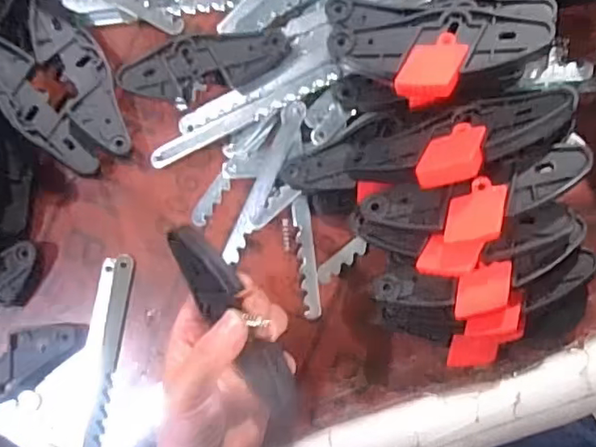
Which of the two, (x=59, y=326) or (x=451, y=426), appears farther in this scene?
(x=59, y=326)

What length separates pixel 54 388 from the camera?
41.6 centimetres

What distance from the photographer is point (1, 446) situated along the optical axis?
16.16 inches

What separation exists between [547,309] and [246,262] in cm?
20.5

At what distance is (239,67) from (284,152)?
0.064 m

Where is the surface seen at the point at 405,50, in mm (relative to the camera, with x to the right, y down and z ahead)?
(64, -99, 338)

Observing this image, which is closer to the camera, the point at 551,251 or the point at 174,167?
the point at 551,251

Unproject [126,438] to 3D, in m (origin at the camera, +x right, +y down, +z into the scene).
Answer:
(-0.121, 0.153, 0.399)

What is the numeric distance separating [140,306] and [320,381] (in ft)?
0.463

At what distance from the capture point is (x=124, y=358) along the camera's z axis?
41.1cm

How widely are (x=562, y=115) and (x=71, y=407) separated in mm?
375

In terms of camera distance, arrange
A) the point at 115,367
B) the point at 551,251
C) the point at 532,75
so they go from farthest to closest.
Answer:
the point at 115,367
the point at 532,75
the point at 551,251

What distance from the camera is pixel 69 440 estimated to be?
0.407m

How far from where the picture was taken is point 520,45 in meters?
0.316

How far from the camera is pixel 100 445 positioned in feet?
1.317

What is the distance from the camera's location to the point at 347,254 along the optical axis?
384 millimetres

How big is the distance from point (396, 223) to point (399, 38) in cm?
10.9

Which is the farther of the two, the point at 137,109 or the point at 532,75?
the point at 137,109

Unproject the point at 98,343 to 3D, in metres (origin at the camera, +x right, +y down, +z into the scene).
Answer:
(-0.140, 0.087, 0.414)

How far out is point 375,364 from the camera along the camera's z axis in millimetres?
368

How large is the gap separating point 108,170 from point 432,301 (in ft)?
0.835

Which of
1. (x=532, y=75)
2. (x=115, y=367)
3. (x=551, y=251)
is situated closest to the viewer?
(x=551, y=251)

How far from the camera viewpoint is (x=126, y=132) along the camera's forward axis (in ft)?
1.414
